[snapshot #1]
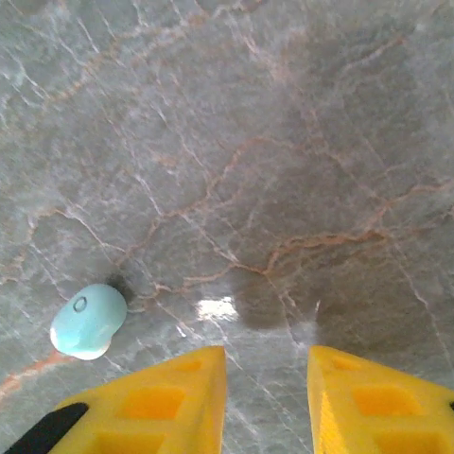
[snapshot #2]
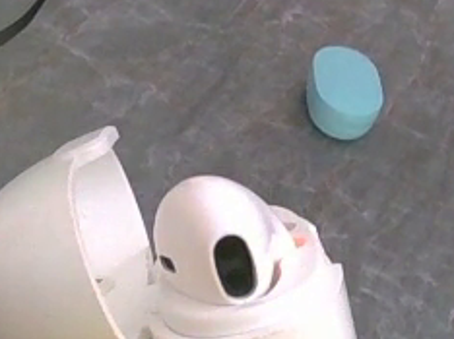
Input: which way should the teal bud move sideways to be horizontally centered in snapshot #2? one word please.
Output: left
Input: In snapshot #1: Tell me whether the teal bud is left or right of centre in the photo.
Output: left
